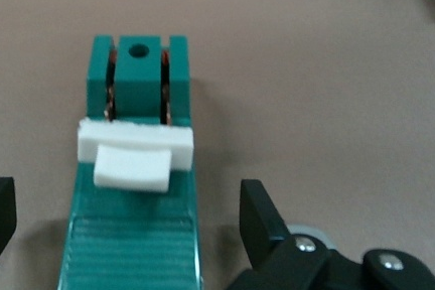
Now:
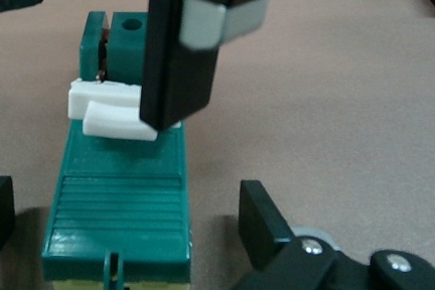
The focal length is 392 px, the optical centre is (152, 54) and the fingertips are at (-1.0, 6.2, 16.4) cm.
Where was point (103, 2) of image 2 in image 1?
[107, 16]
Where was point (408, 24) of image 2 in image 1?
[417, 30]
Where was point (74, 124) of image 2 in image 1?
[83, 166]
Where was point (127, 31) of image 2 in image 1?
[134, 59]
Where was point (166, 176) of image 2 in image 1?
[177, 217]
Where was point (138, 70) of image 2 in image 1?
[146, 101]
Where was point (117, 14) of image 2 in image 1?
[123, 38]
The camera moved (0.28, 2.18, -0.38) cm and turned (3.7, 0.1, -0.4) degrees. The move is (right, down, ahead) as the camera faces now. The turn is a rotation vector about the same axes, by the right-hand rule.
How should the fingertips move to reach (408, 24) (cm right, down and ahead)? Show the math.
In image 1: (417, 30)
Lens distortion: small
With the camera's turn undone = (417, 30) rotated by (-3.7, -0.1, 0.4) degrees = (416, 57)
Shift in y = 57 - 24 = 33 px
Pixels from centre = 57 - 54 = 3 px
Depth = (focal length * move down - pixels from centre * move ahead) / shift = (392 * 2.18 - 3 * (-0.38)) / 33 = (854.56 - (-1.14)) / 33 = 855.7 / 33 = 25.9 cm
Right of the camera: about 17.1 cm
Down from the camera: about -2.0 cm
From the fingertips = (right, down, depth) - fingertips = (17.1, -2.0, 25.9) - (-1.0, 6.2, 16.4) = (18.1, -8.2, 9.5) cm
Between the fingers? no
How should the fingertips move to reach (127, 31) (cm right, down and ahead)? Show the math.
In image 1: (134, 59)
Lens distortion: small
With the camera's turn undone = (134, 59) rotated by (-3.7, -0.1, 0.4) degrees = (133, 84)
Shift in y = 84 - 31 = 53 px
Pixels from centre = 84 - 54 = 30 px
Depth = (focal length * move down - pixels from centre * move ahead) / shift = (392 * 2.18 - 30 * (-0.38)) / 53 = (854.56 - (-11.4)) / 53 = 865.96 / 53 = 16.3 cm
Right of the camera = (x - centre x) * depth / focal length = (127 - 152) * 16.3 / 392 = -1.0 cm
Down from the camera = (y - centre y) * depth / focal length = (31 - 54) * 16.3 / 392 = -1.0 cm
From the fingertips = (right, down, depth) - fingertips = (-1.0, -1.0, 16.3) - (-1.0, 6.2, 16.4) = (0.0, -7.2, -0.1) cm
Between the fingers? no
